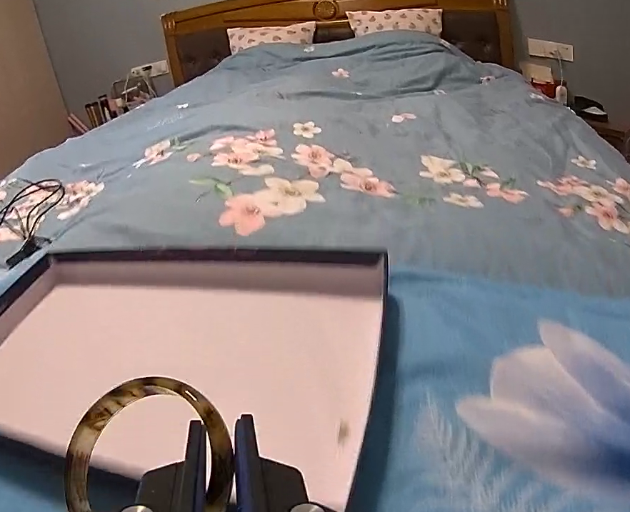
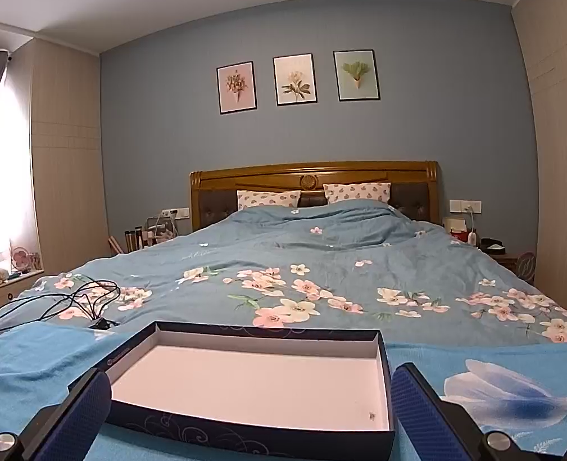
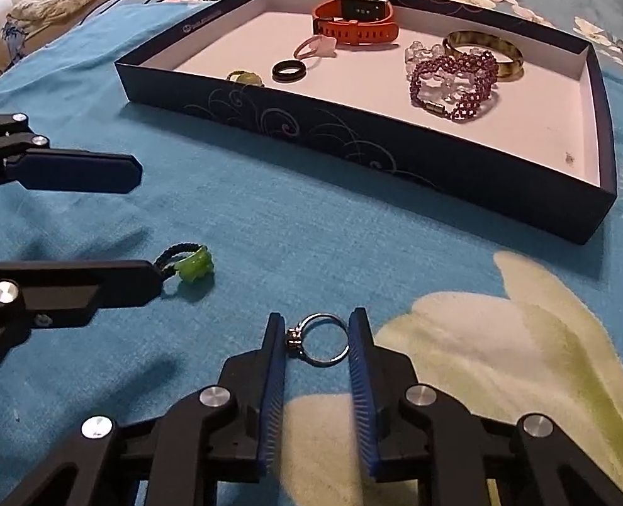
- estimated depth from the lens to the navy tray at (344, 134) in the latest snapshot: 6.6 inches.
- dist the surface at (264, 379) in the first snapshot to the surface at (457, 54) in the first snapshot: 72.5 inches.
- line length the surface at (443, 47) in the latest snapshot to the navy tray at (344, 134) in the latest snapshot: 5.3 inches.
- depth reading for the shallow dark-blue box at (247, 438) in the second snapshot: 8.9 inches.
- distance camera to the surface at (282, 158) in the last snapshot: 7.4 inches.
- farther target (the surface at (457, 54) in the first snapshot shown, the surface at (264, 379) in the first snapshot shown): The surface at (457, 54) in the first snapshot shown.
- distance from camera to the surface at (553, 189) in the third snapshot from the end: 26.7 inches.
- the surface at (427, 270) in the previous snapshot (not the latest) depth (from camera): 43.7 inches.
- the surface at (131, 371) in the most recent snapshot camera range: 5.0 inches.
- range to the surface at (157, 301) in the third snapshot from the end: 12.4 inches.
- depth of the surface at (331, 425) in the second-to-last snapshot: 10.4 inches.
